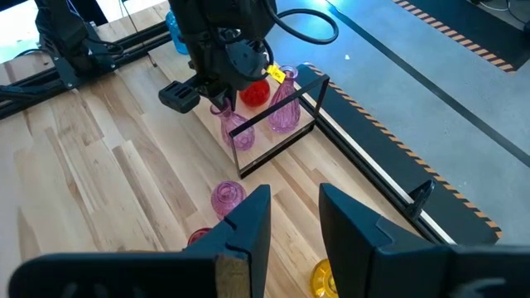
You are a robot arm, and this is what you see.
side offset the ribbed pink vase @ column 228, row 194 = 3 inches left
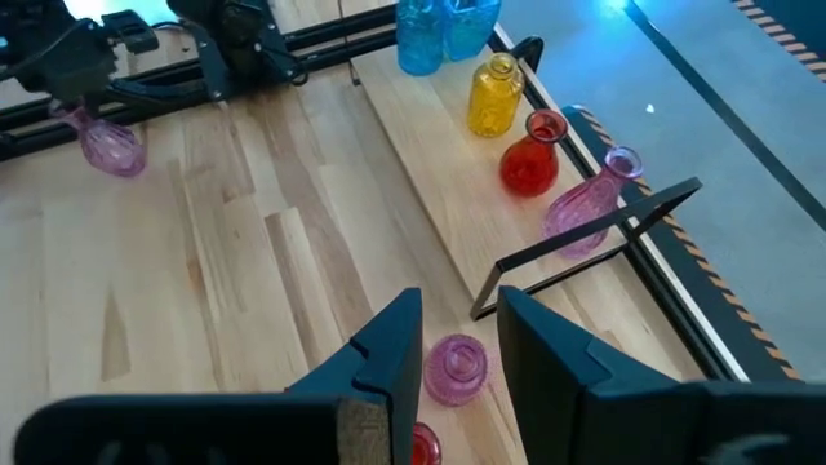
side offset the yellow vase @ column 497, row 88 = 3 inches right
